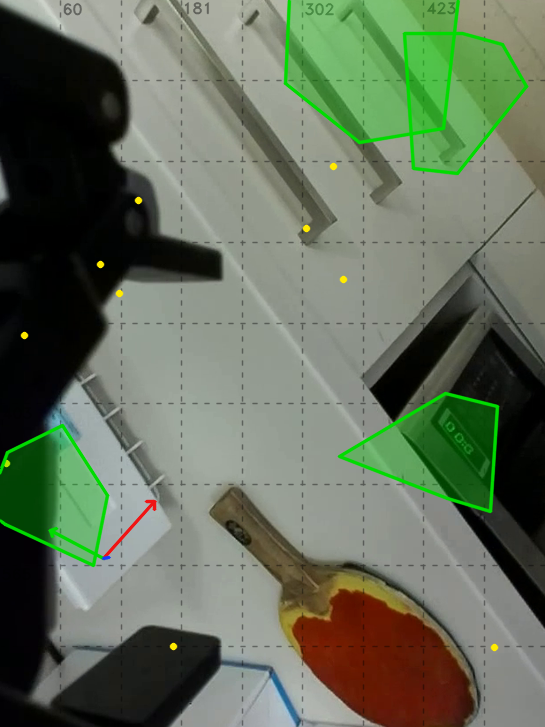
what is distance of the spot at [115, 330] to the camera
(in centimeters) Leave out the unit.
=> 52.7
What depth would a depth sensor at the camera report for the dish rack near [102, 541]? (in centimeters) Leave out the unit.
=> 49.4
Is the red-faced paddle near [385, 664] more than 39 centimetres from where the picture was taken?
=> yes
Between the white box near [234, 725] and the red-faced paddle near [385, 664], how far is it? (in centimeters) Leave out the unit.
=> 16.0
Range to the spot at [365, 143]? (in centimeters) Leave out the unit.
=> 63.7
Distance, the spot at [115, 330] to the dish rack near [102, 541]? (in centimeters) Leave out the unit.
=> 16.3
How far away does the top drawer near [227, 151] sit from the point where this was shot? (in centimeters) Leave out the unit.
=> 51.1
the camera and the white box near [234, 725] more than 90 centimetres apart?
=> no
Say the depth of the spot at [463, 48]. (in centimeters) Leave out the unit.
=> 109.4
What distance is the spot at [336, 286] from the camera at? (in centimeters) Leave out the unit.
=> 53.0
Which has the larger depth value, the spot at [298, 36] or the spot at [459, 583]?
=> spot at [298, 36]
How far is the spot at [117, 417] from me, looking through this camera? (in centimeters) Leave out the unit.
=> 57.4
